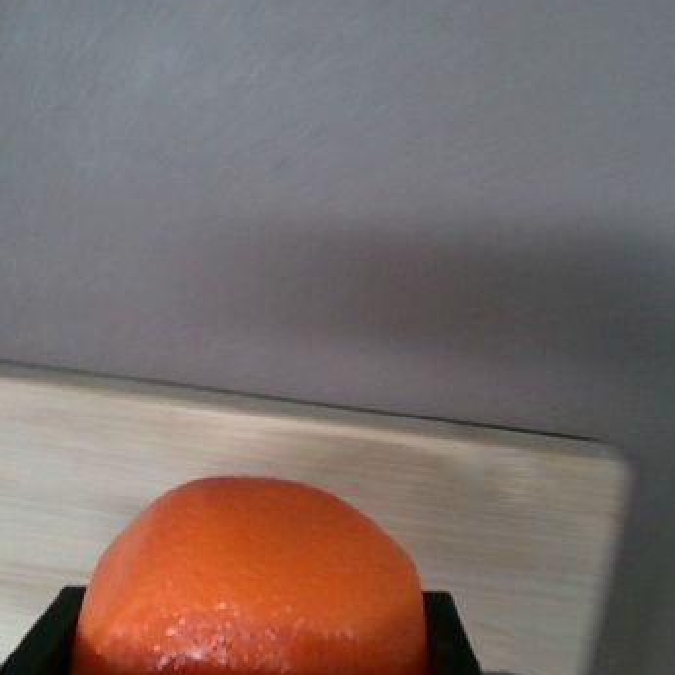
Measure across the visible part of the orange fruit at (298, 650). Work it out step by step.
Actual size ≈ 6.1 cm
Edges: (75, 650), (426, 650)
Size in pixels = 426 - 75 = 351 px
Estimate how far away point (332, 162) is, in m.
0.20
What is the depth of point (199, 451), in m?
0.21
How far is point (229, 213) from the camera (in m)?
0.21
